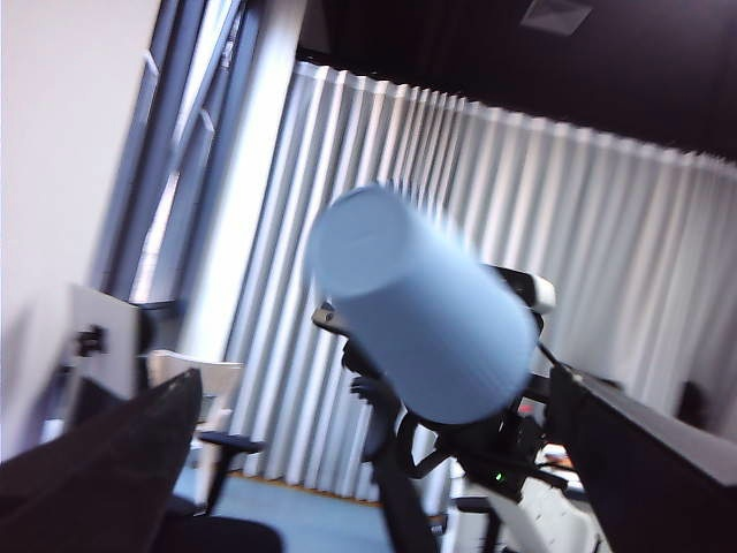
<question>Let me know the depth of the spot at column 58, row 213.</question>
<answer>Approximately 1.163 m.</answer>
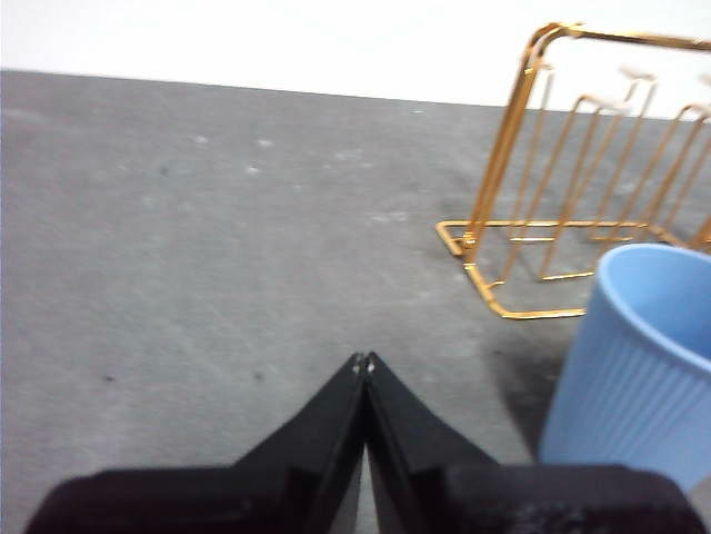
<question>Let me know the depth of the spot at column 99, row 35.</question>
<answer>Approximately 0.599 m.</answer>
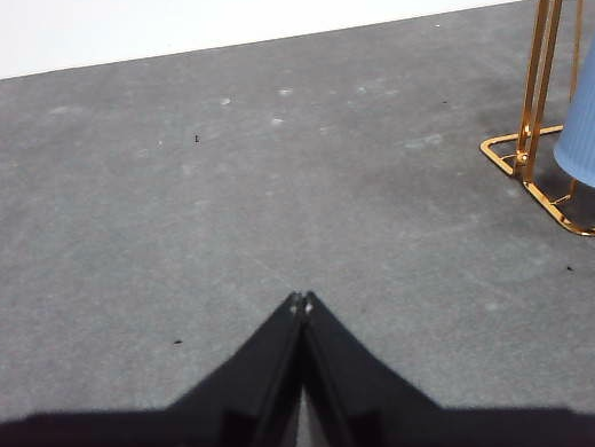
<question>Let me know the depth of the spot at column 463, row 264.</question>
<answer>Approximately 0.303 m.</answer>
